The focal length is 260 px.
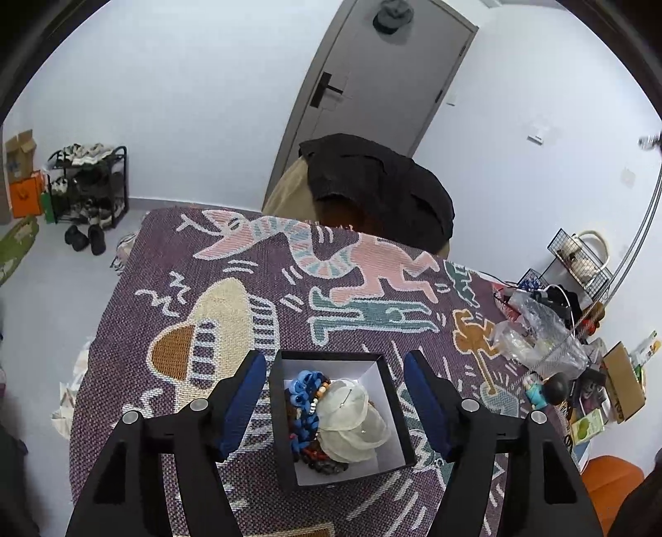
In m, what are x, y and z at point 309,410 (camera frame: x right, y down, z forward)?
(-0.019, 0.098, 0.187)

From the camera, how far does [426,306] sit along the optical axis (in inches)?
17.16

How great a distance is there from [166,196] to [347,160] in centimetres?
146.1

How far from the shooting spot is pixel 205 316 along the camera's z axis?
0.858 ft

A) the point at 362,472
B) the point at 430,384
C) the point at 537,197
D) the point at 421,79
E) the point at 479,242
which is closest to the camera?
the point at 430,384

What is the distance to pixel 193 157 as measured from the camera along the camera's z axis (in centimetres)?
126.2

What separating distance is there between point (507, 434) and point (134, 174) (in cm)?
194.0

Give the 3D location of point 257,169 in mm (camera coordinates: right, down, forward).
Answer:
(-486, -755, 1463)

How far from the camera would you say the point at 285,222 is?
40.4cm

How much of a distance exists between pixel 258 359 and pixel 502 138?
143.1 centimetres

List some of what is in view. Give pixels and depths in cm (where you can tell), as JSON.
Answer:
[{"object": "blue beaded bracelet", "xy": [304, 393]}, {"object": "black garment", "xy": [372, 186], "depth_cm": 60.7}, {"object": "patterned purple cloth", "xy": [265, 289], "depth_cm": 32.8}, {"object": "wire basket", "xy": [579, 256]}]

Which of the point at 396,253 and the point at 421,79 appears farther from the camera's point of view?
the point at 421,79

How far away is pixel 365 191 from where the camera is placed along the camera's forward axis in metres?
0.594

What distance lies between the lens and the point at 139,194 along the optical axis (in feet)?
4.239

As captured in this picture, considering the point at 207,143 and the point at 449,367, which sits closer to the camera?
the point at 449,367

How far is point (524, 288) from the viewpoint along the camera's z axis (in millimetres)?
721

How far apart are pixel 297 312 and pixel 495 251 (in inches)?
41.72

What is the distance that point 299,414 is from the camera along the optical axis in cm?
18.3
